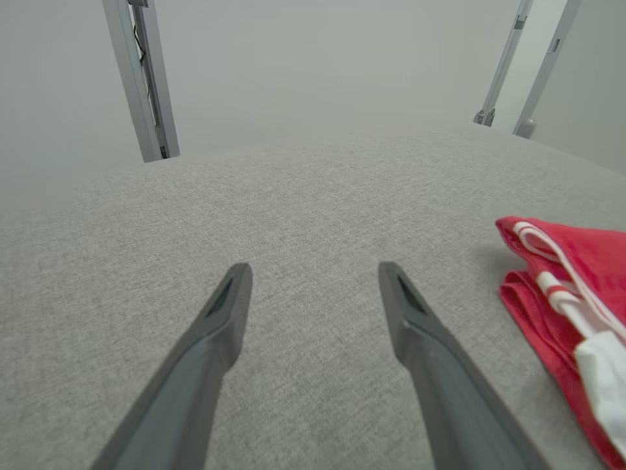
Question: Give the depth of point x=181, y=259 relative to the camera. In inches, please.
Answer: It's about 6.8 inches away.

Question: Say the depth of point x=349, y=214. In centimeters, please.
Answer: About 22.4 centimeters.

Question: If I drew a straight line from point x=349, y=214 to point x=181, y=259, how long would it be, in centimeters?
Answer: Just about 11.3 centimeters.

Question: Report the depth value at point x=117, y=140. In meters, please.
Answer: 0.510 meters from the camera.

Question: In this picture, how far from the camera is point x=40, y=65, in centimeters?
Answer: 41.2 centimeters from the camera.

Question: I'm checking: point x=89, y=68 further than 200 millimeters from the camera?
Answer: yep

